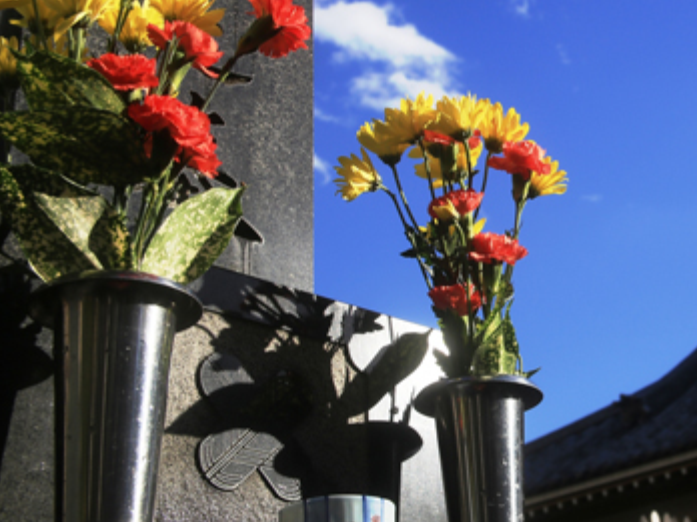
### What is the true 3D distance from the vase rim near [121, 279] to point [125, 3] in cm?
23.1

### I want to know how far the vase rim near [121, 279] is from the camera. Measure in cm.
109.2

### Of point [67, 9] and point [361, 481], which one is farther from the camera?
point [361, 481]

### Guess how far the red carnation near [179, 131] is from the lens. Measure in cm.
113.0

